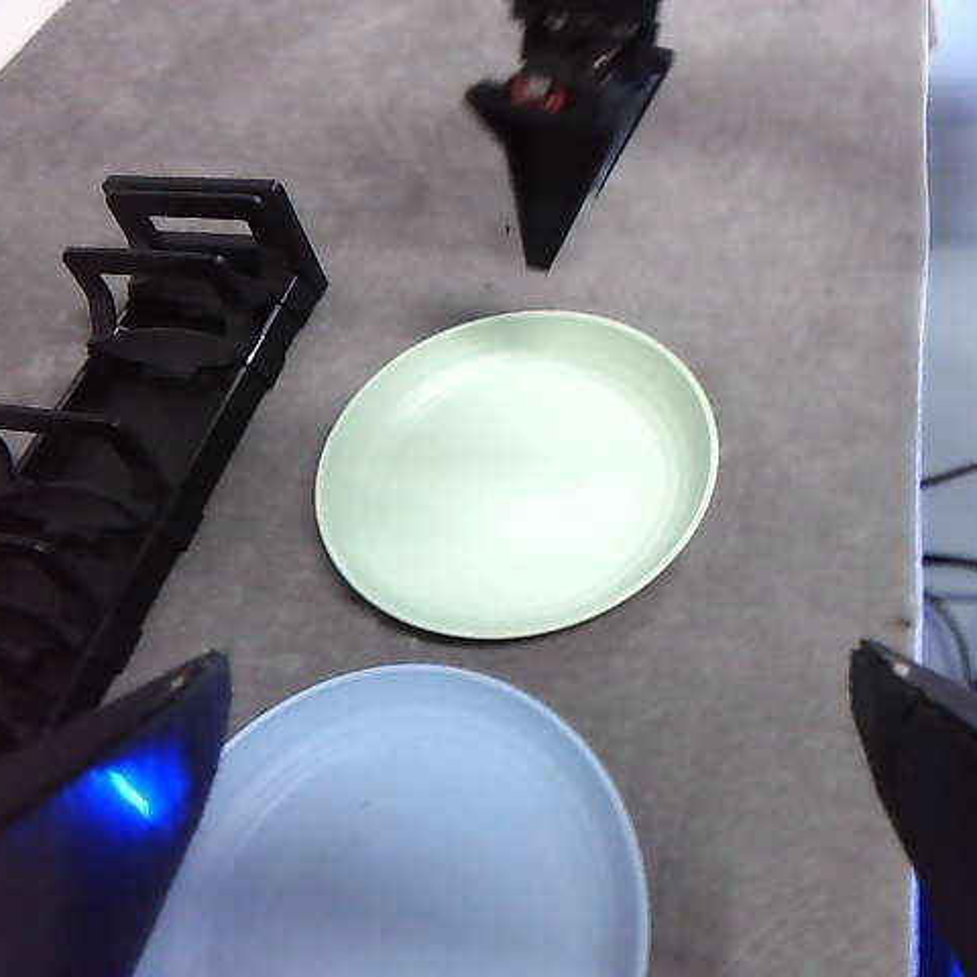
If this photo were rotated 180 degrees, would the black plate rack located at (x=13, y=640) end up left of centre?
No.
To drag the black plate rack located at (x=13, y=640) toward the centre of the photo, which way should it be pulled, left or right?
Right.
